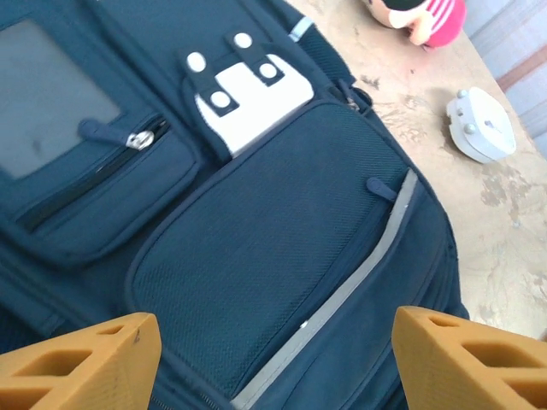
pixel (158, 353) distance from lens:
0.096m
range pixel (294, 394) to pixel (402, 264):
0.122m
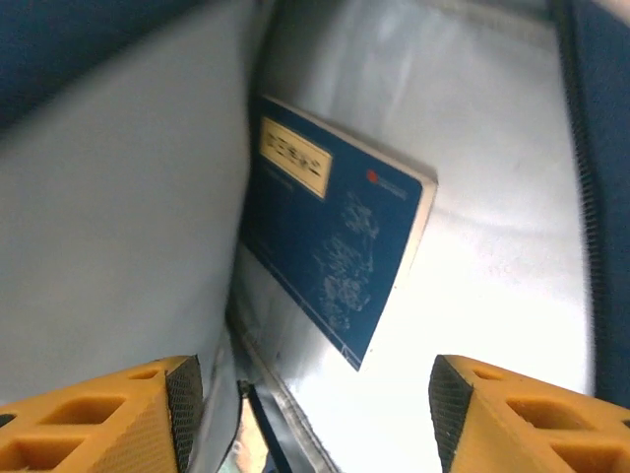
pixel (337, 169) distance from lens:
0.241m
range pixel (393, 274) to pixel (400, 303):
0.017m
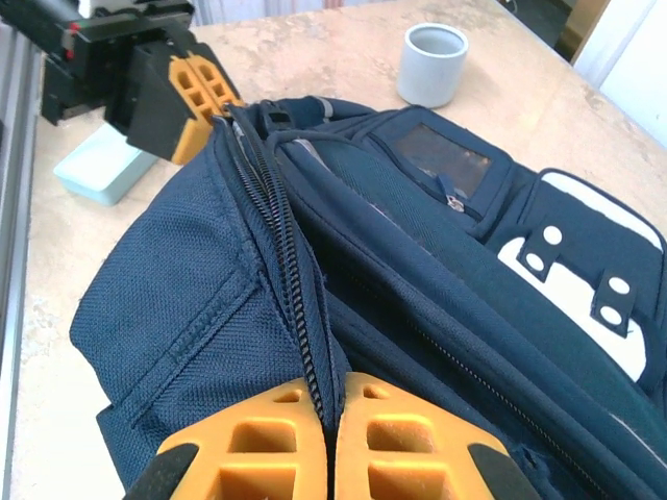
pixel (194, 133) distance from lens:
0.217m
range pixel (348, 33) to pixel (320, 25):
0.048m
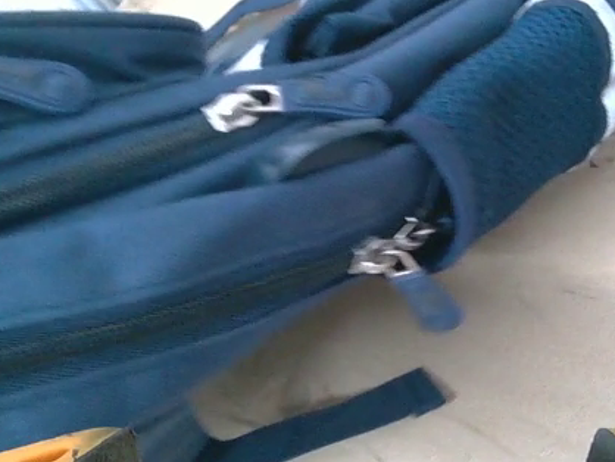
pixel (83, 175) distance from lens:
0.179m
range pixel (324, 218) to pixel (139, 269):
0.054m
